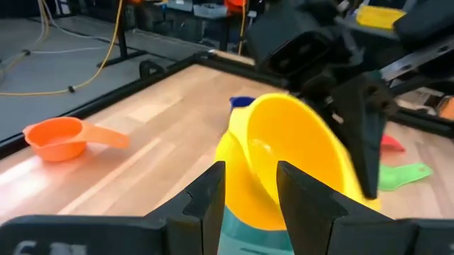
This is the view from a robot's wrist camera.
the orange cup at pixel [52, 146] left/right from fingers: left by 25.8 cm
finger-to-teal basket at pixel [245, 240] gap: 13.7 cm
the orange cup at pixel [52, 146] distance to camera: 31.9 cm
